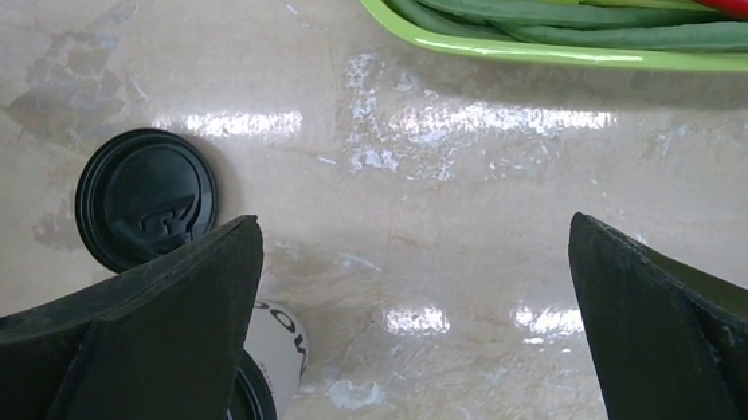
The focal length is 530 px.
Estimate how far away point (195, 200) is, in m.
0.335
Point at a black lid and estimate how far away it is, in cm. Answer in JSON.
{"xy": [147, 195], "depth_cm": 33.7}
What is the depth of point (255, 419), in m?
0.219
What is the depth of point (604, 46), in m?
0.250
